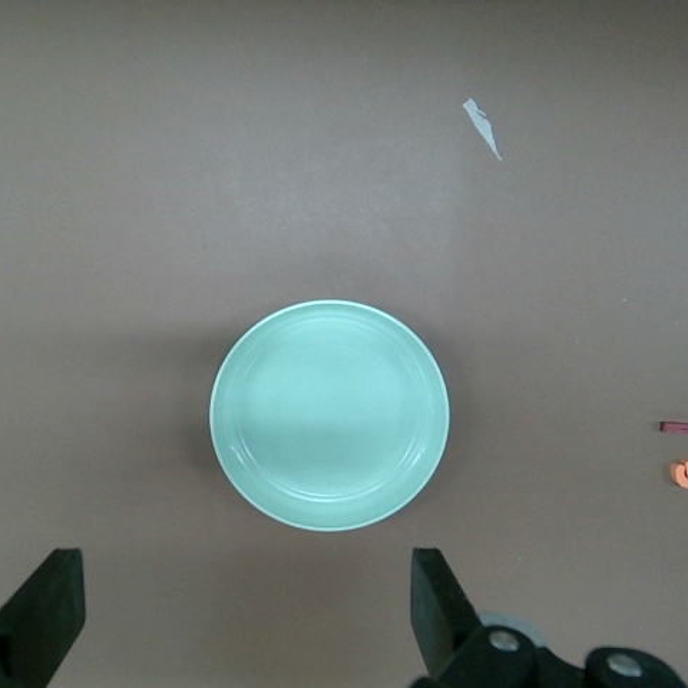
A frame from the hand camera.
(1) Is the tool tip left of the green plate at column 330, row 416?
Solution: Yes
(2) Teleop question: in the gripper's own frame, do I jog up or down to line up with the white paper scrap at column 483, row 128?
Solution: Up
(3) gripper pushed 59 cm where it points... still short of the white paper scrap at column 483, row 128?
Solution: No
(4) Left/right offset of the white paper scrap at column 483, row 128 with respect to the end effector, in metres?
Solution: Right: 0.17 m
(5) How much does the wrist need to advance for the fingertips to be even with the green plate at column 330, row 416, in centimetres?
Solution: 31 cm
